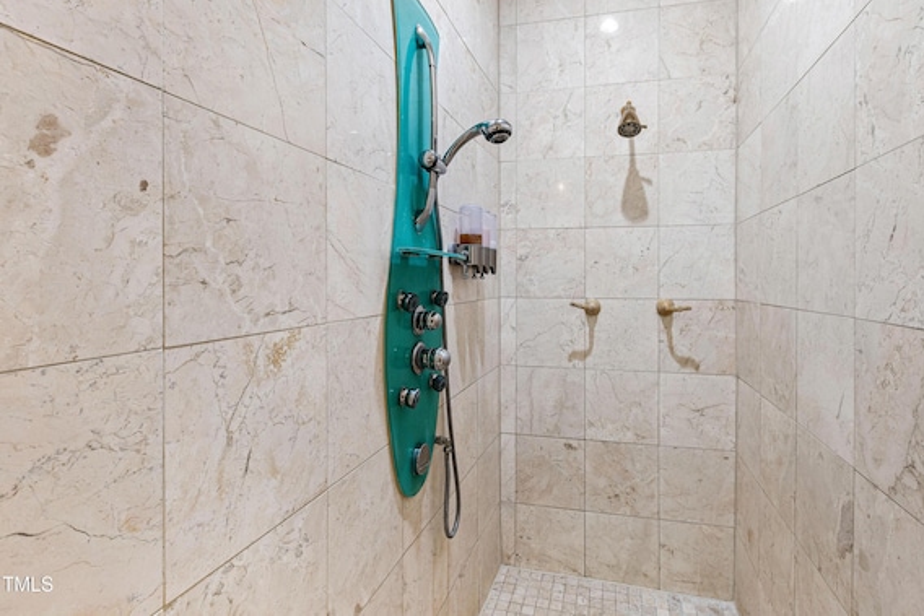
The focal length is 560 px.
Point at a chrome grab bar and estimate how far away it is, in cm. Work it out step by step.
Position in the image: (431, 151)
Endpoints: (422, 26), (422, 229)
Span in the image = 229 - 26 = 203 px
Actual span ≈ 50.5 cm
Depth = focal length * actual span / span in the image = 560 * 50.5 / 203 = 139.3 cm
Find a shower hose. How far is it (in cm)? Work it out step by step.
Position in the image: (451, 433)
Endpoints: (435, 202), (451, 537)
Span in the image = sqrt((451 - 435)^2 + (537 - 202)^2) = 335 px
Actual span ≈ 98.3 cm
Depth = focal length * actual span / span in the image = 560 * 98.3 / 335 = 164.3 cm
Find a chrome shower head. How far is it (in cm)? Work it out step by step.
Position in the image: (483, 130)
Endpoints: (441, 156), (509, 124)
Span in the image = sqrt((509 - 441)^2 + (156 - 124)^2) = 75 px
Actual span ≈ 20.1 cm
Depth = focal length * actual span / span in the image = 560 * 20.1 / 75 = 150.1 cm
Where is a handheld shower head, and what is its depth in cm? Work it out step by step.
Position in the image: (443, 161)
Endpoints: (415, 225), (493, 121)
Span in the image = sqrt((493 - 415)^2 + (225 - 121)^2) = 130 px
Actual span ≈ 34.4 cm
Depth = focal length * actual span / span in the image = 560 * 34.4 / 130 = 148.2 cm
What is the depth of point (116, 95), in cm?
72.0
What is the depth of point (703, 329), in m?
2.052
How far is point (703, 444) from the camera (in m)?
2.045
